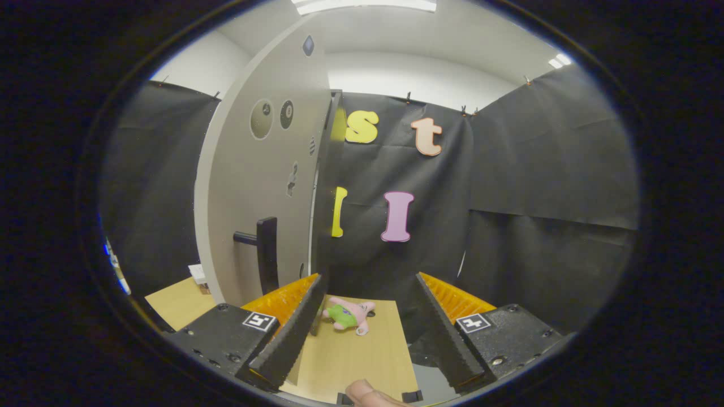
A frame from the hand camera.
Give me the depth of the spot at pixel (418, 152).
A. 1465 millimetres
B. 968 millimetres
B.
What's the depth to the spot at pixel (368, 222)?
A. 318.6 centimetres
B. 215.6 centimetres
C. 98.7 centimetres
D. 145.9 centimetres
C.
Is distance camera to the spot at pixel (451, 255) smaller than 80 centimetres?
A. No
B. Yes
A.
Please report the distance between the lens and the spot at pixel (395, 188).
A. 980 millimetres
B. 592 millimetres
A.
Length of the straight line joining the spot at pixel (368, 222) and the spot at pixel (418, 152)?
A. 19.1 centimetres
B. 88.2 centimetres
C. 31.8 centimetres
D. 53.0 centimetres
D.
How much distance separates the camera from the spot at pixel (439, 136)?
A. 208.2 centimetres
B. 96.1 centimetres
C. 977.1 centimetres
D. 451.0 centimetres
B.
